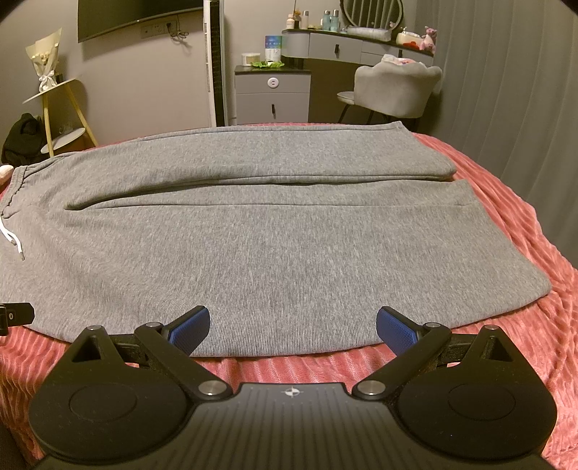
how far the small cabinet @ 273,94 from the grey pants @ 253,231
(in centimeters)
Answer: The actual distance between the small cabinet @ 273,94 and the grey pants @ 253,231 is close to 127 cm.
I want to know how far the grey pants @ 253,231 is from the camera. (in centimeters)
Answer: The grey pants @ 253,231 lies at roughly 27 cm from the camera.
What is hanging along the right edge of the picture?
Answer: A grey curtain.
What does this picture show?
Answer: A grey garment that looks like a pair of pants lies spread out on a reddish striped sheet in a bedroom, with two black gripper jaws in front and a vanity, chair and small cabinet behind.
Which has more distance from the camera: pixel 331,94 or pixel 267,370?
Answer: As for pixel 267,370 and pixel 331,94, the farther away is pixel 331,94.
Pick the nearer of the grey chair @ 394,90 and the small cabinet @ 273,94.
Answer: The grey chair @ 394,90 and the small cabinet @ 273,94 differ in depth, and the closer of them is the grey chair.
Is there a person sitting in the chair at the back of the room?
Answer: No, it's empty.
